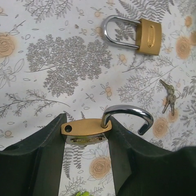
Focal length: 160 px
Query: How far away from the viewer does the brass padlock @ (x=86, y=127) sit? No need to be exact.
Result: about 12 centimetres
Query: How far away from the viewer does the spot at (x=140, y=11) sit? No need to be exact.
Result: about 29 centimetres
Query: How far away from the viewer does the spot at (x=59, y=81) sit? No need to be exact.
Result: about 23 centimetres
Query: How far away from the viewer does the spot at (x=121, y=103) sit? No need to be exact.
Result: about 28 centimetres
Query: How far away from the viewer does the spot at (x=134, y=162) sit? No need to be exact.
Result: about 7 centimetres
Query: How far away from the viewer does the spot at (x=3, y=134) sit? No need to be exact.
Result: about 20 centimetres
